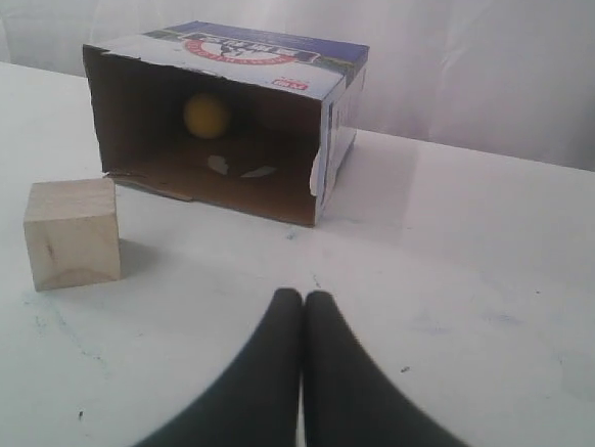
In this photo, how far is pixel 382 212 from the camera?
21.01 inches

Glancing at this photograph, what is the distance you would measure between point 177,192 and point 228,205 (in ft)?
0.18

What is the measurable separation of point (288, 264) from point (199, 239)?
86 millimetres

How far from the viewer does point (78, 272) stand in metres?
0.39

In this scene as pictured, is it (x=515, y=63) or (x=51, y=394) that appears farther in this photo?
(x=515, y=63)

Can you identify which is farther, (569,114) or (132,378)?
(569,114)

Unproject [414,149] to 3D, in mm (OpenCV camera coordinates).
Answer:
(161, -101, 687)

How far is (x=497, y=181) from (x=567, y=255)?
153 millimetres

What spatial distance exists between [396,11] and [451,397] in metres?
0.54

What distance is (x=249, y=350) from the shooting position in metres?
0.09

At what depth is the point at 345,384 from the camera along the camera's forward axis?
0.08 meters

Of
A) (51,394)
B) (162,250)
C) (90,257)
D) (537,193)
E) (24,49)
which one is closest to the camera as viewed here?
(51,394)

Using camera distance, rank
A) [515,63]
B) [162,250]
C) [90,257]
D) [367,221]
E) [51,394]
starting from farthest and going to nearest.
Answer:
[515,63], [367,221], [162,250], [90,257], [51,394]

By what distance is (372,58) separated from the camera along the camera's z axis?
73.2cm

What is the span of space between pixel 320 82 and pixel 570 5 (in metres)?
0.38

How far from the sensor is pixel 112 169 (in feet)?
1.78

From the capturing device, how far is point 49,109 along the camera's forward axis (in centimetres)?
68.7

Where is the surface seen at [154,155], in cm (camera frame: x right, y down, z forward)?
(-16.6, -7.9, 58.5)

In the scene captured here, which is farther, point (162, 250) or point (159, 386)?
point (162, 250)

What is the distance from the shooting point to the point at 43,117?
26.19 inches

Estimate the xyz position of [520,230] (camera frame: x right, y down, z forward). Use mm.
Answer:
(232, 7, 525)

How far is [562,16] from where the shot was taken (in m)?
0.63

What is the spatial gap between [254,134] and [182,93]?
0.10m
